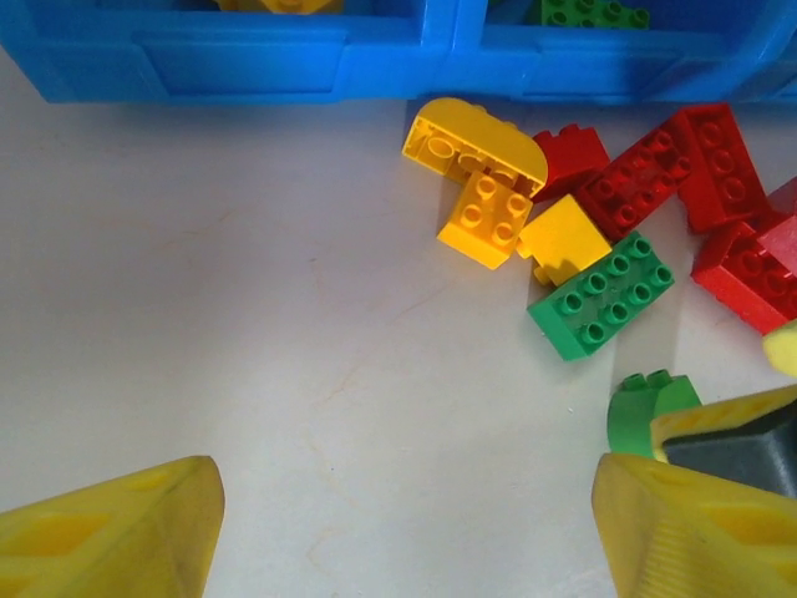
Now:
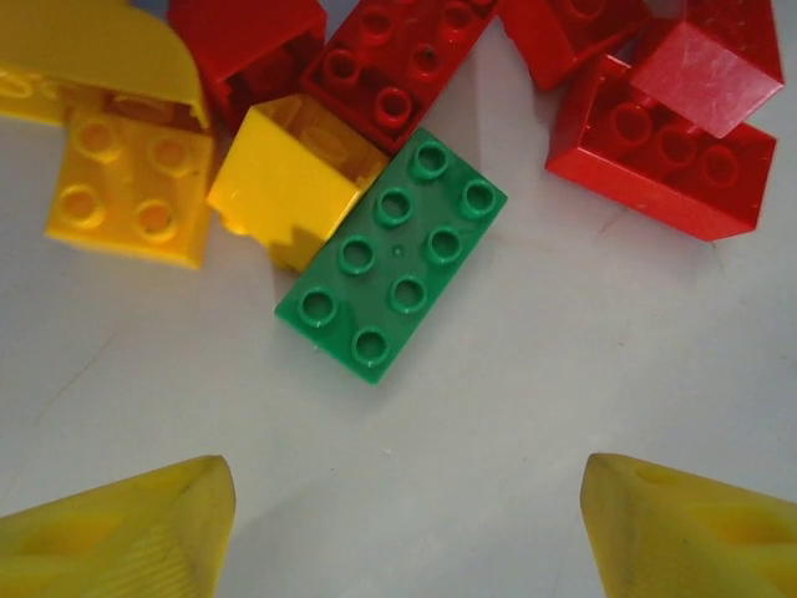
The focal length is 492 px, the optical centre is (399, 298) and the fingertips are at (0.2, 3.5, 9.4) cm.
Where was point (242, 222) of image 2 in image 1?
[531, 250]
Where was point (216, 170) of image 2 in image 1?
[530, 219]
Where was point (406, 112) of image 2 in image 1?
[632, 220]
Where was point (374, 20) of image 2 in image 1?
[624, 170]
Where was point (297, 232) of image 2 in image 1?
[564, 262]
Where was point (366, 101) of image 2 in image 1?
[611, 209]
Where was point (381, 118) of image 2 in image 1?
[619, 219]
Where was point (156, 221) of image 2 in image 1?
[504, 234]
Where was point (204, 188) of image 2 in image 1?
[522, 226]
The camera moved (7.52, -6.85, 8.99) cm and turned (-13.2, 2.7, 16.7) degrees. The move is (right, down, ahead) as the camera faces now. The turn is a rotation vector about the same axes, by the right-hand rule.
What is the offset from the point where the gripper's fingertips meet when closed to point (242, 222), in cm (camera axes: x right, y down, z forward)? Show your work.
In image 1: (531, 250)
Lens distortion: small
With the camera's turn undone = (531, 250) rotated by (13.2, -2.7, -16.7) degrees = (477, 98)
Disparity in x = 477 − 242 = 235 px
Pixels from centre = 477 − 399 = 78 px
Depth = (focal length × move right − pixels from centre × move ahead) / disparity = (492 × 7.52 − 78 × 8.99) / 235 = (3699.84 − 701.22) / 235 = 2998.62 / 235 = 12.8 cm
Right of the camera = (x − centre x) × depth / focal length = (242 − 399) × 12.8 / 492 = -4.1 cm
Down from the camera = (y − centre y) × depth / focal length = (222 − 298) × 12.8 / 492 = -2.0 cm
Offset = (right, down, depth) − fingertips = (-4.1, -2.0, 12.8) − (0.2, 3.5, 9.4) = (-4.3, -5.5, 3.4) cm
Would the fingertips close on that exact spot? no
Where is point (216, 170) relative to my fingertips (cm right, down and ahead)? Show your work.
In image 1: (530, 219)
Lens distortion: small
With the camera's turn undone = (530, 219) rotated by (13.2, -2.7, -16.7) degrees = (468, 65)
Disparity in x = 468 − 216 = 252 px
Pixels from centre = 468 − 399 = 69 px
Depth = (focal length × move right − pixels from centre × move ahead) / disparity = (492 × 7.52 − 69 × 8.99) / 252 = (3699.84 − 620.31) / 252 = 3079.53 / 252 = 12.2 cm
Right of the camera = (x − centre x) × depth / focal length = (216 − 399) × 12.2 / 492 = -4.5 cm
Down from the camera = (y − centre y) × depth / focal length = (170 − 298) × 12.2 / 492 = -3.2 cm
Offset = (right, down, depth) − fingertips = (-4.5, -3.2, 12.2) − (0.2, 3.5, 9.4) = (-4.7, -6.7, 2.8) cm
Would the fingertips close on that exact spot? no
